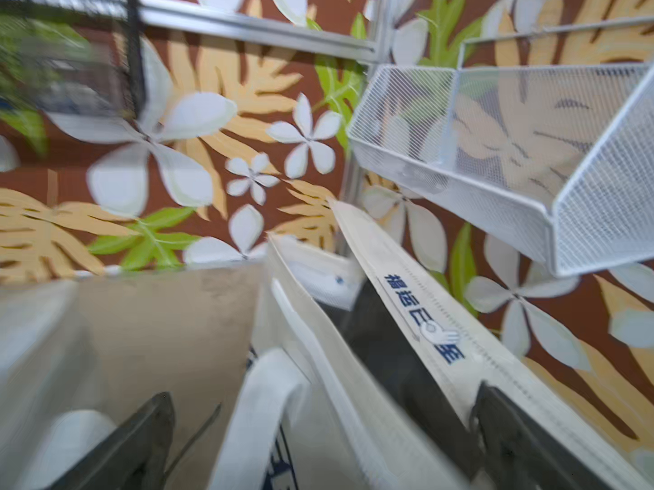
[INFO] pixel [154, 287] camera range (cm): 52.2
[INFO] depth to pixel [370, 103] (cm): 36.4
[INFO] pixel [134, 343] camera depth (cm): 42.3
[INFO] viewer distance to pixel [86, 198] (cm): 48.8
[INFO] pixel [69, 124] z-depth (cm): 43.4
